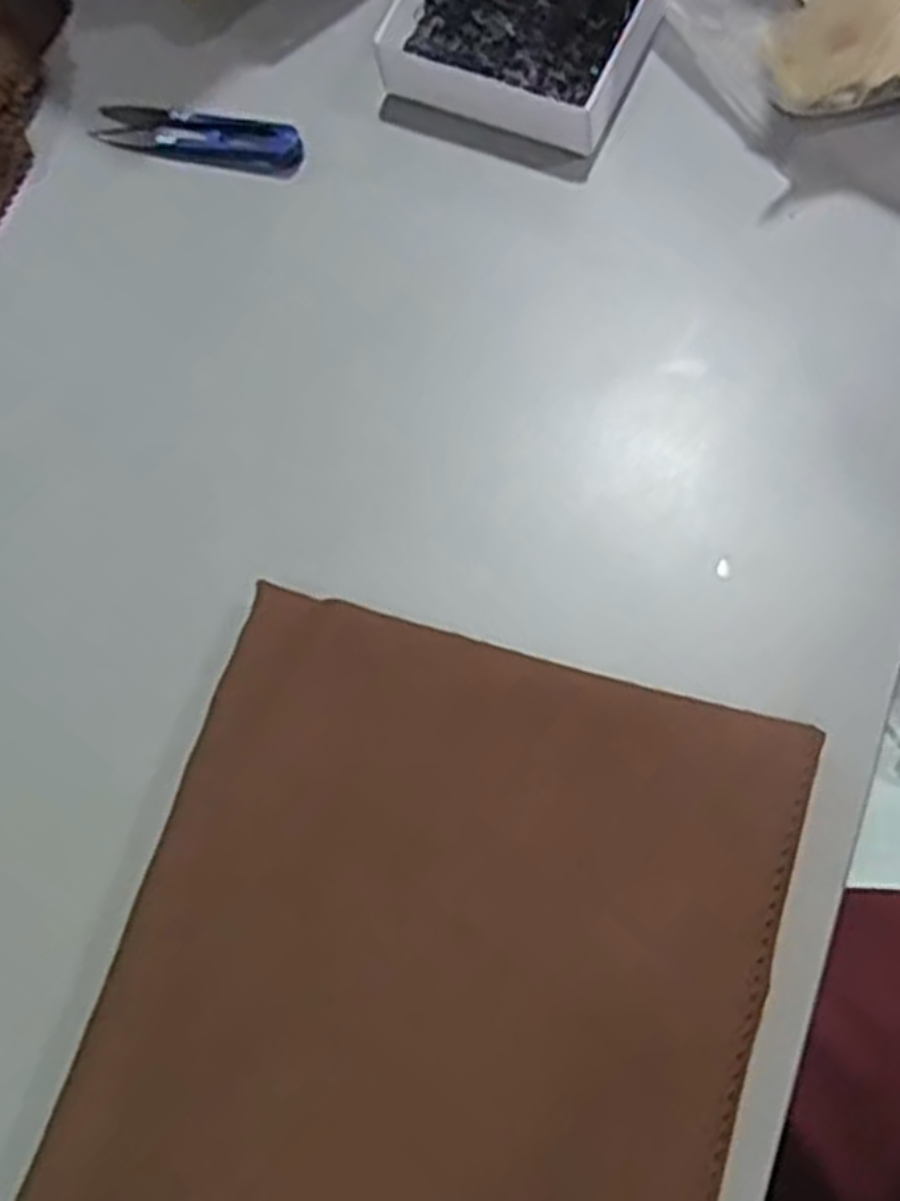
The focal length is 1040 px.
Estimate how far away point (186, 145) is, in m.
0.477
